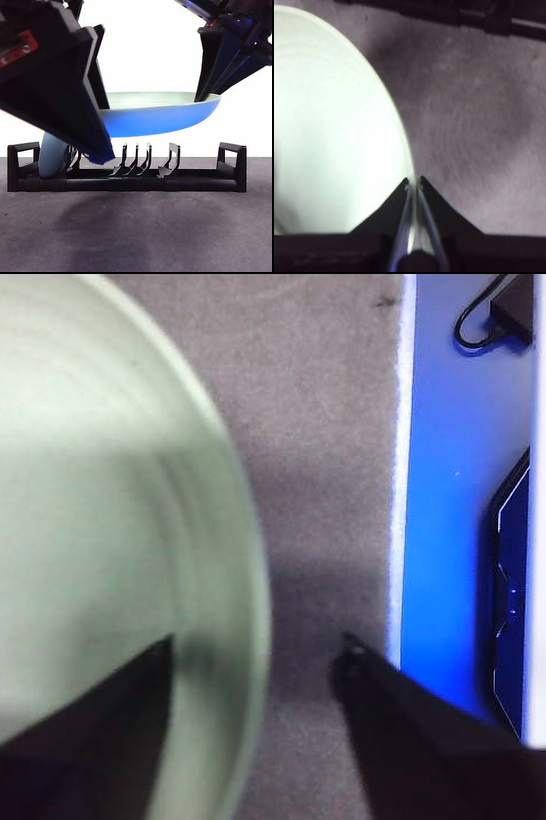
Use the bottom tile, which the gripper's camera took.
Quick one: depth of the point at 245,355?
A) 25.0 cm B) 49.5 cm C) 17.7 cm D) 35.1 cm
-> A) 25.0 cm
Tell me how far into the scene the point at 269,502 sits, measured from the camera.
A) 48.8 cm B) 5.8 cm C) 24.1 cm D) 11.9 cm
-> C) 24.1 cm
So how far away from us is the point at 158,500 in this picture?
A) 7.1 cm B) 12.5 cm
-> B) 12.5 cm
